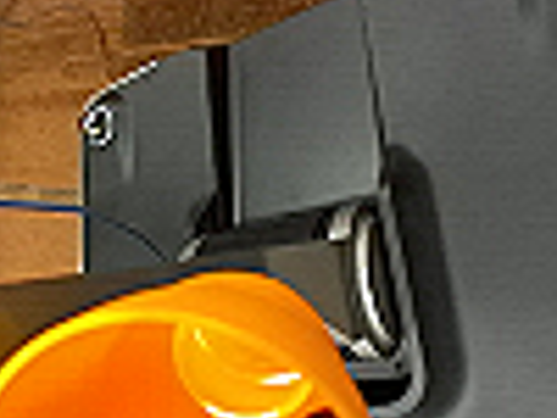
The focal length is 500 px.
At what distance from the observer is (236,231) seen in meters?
0.51

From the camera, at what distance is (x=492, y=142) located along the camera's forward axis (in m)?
0.41

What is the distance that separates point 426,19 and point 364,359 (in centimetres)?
29.7

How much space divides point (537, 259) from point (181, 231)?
36.5 cm

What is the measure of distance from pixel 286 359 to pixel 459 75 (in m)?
0.39

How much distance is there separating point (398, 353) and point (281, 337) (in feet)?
0.99

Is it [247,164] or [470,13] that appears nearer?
[470,13]

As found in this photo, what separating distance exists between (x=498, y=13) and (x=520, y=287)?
223 millimetres

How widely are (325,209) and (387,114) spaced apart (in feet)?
0.34

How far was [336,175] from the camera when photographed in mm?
526

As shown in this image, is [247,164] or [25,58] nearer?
[247,164]

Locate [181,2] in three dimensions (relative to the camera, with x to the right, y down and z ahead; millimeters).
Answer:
(-160, -340, 826)

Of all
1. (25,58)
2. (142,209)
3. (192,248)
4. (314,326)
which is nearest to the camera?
(314,326)

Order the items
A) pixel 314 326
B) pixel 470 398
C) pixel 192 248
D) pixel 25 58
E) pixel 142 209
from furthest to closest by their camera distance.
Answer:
pixel 25 58 → pixel 142 209 → pixel 192 248 → pixel 470 398 → pixel 314 326

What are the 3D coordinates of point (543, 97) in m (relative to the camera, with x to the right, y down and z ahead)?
(0.206, -0.087, 0.397)

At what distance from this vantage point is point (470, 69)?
1.396 feet

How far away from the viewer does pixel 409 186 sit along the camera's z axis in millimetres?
420

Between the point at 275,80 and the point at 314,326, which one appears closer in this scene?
the point at 314,326

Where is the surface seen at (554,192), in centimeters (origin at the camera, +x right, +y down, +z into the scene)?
(20.5, -1.2, 38.0)

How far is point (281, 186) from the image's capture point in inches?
21.82

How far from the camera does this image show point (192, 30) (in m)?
0.81

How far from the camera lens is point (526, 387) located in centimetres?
36.4

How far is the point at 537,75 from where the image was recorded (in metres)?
0.40
